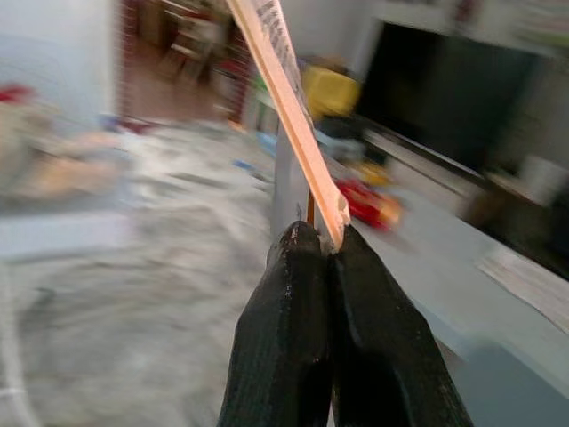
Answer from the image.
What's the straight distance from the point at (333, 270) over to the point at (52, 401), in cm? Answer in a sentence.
The direct distance between the point at (333, 270) and the point at (52, 401) works out to 107.8 cm.
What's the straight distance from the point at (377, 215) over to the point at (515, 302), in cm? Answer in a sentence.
The direct distance between the point at (377, 215) and the point at (515, 302) works out to 38.9 cm.
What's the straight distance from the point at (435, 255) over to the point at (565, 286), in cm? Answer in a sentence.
The direct distance between the point at (435, 255) and the point at (565, 286) works out to 37.1 cm.
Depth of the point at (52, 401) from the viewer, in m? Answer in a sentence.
The point at (52, 401) lies at roughly 0.870 m from the camera.
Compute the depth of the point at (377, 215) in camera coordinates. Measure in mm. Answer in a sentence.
The camera is separated from the point at (377, 215) by 957 mm.
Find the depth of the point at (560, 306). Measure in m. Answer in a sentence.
Relative to the camera, the point at (560, 306) sits at a depth of 0.901 m.
